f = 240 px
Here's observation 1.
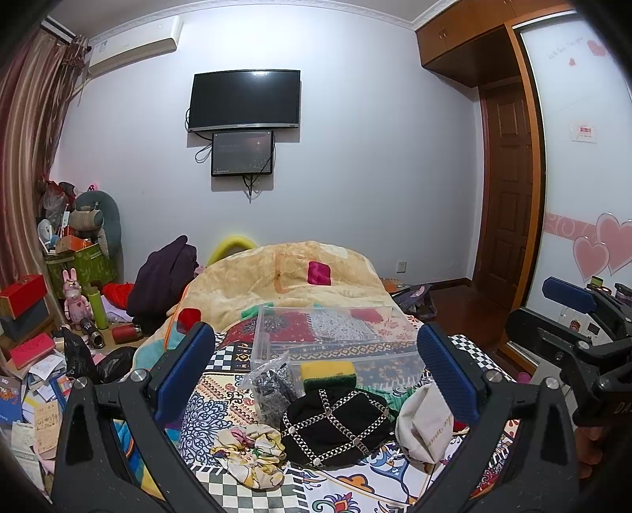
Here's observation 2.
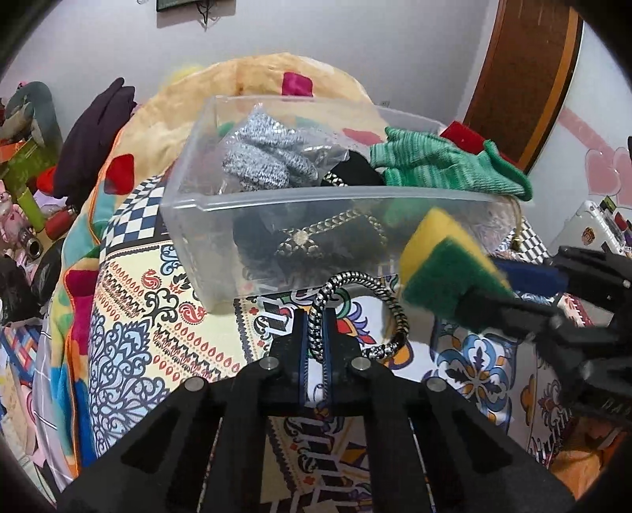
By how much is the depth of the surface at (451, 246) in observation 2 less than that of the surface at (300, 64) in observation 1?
4.0 ft
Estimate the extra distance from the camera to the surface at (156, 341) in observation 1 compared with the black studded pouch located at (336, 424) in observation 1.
Approximately 1.1 ft
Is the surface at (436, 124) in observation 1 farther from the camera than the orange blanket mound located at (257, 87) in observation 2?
Yep
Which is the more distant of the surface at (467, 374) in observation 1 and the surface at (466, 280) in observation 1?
The surface at (466, 280) in observation 1
